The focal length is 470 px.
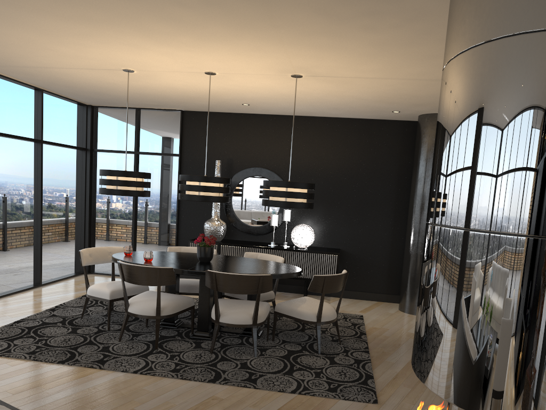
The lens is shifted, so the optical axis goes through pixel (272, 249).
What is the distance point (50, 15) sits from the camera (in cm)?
346

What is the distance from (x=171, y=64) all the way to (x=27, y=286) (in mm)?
3840

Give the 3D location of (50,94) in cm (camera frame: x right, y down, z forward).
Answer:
(-315, -219, 665)

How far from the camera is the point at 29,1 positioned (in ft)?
10.5

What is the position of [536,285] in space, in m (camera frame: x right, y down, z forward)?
(0.80, 0.11, 1.42)

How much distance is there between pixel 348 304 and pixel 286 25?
4.43m

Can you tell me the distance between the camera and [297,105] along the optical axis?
6.37 m

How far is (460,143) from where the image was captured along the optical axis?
1.58 metres

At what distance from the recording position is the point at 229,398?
3552 mm

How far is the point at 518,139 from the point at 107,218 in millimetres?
7244

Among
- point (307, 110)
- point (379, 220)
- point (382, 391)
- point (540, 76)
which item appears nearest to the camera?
point (540, 76)

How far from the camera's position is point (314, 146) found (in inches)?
282

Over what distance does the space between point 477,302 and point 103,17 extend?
3.27m

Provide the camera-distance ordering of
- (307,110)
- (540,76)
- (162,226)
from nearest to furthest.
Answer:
(540,76), (307,110), (162,226)

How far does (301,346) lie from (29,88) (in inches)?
193

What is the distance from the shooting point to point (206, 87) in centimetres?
557

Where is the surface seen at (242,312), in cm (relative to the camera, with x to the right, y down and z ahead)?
(-29, 59, 447)

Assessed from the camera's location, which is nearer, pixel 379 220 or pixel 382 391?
pixel 382 391

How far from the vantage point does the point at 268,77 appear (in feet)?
16.0

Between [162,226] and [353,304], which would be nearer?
[353,304]

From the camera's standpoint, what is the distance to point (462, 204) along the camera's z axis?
157 cm

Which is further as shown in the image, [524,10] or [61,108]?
[61,108]

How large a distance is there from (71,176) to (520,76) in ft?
23.3
